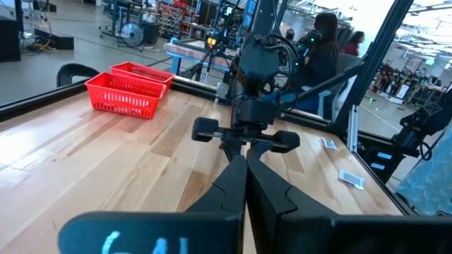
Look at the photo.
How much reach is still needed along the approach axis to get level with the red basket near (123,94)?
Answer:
38.1 centimeters
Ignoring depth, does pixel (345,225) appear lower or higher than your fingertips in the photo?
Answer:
lower
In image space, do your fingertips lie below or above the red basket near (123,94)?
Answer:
below
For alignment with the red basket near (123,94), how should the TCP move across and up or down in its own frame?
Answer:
23.3 centimeters left and 4.0 centimeters down
